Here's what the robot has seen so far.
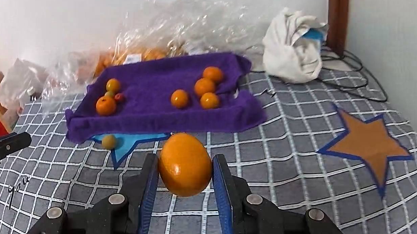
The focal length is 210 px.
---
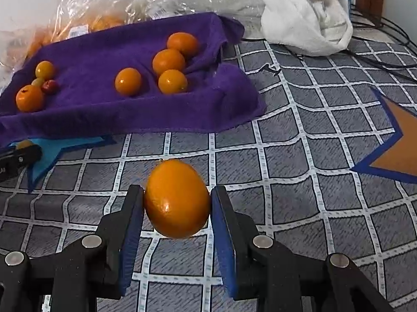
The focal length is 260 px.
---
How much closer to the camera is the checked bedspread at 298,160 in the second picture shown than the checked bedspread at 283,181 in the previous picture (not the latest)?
3.8 centimeters
